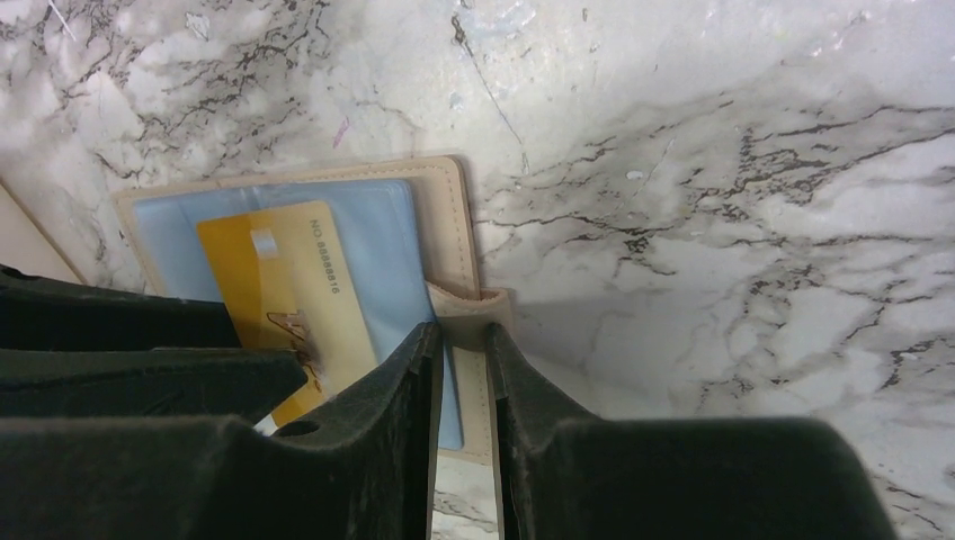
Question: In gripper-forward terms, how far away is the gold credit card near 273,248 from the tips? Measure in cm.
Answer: 2.8 cm.

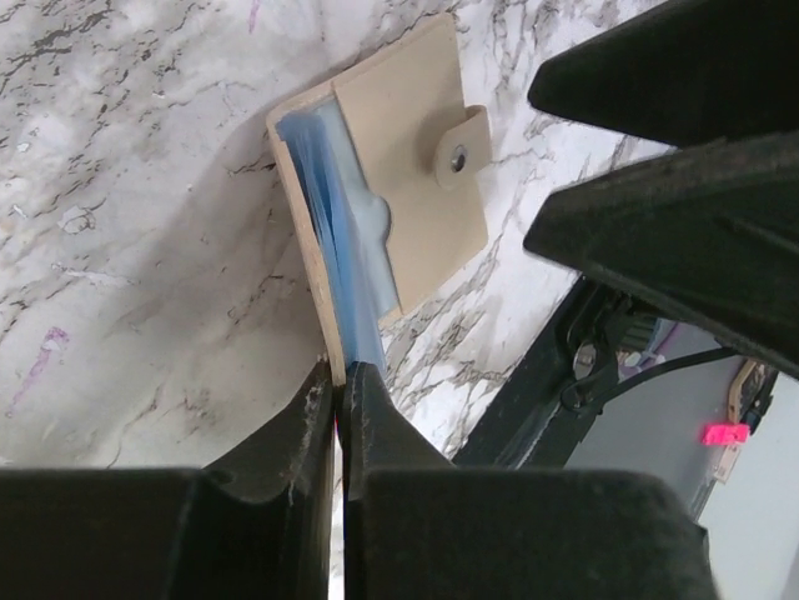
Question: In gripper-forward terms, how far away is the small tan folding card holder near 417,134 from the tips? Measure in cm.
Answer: 10.1 cm.

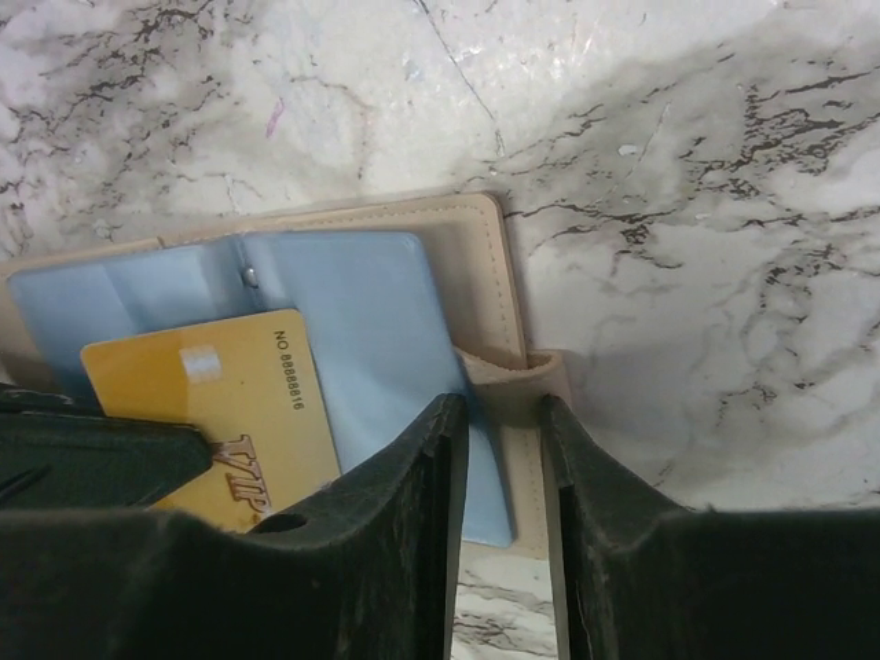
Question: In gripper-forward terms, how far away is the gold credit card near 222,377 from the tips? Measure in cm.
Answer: 1.4 cm.

